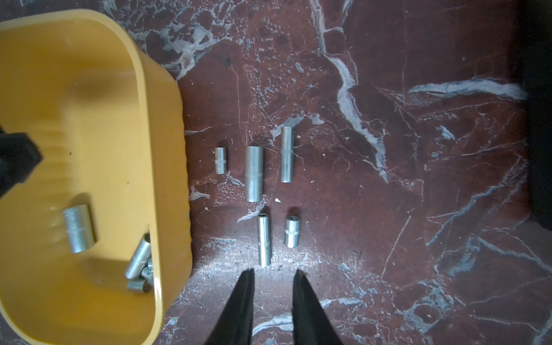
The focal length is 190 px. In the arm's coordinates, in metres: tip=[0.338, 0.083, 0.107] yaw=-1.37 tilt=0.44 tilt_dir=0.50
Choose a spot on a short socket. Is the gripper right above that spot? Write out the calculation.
Short socket: at (75, 214)
Spot straight below the gripper: (285, 224)
Gap right in the image ≈ -0.224 m
Gap up in the image ≈ 0.000 m
Image right, in the arm's axes = (cos(yaw), sin(yaw)) = (cos(-1.37), sin(-1.37)) = (0.199, -0.980)
Image up, in the arm's axes = (-sin(yaw), cos(yaw)) = (0.980, 0.199)
Move = gap right · image right + gap up · image up = -0.224 · (0.199, -0.980) + 0.000 · (0.980, 0.199) = (-0.045, 0.220) m
New position = tip + move = (0.338, 0.083) + (-0.045, 0.220) = (0.293, 0.303) m
Length of the move = √((-0.045)² + 0.220²) = 0.225 m
Lined up (within 0.02 m)? 0.225 ≥ 0.02, so no
